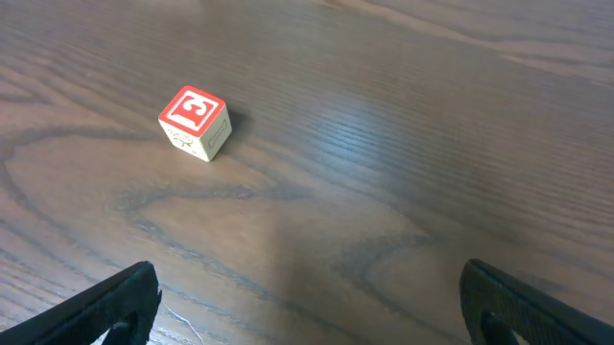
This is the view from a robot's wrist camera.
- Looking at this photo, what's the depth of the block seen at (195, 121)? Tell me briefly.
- The range from the camera to the block seen at (195, 121) is 18.2 cm.
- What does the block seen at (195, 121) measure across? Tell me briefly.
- The block seen at (195, 121) has a width of 3.9 cm.
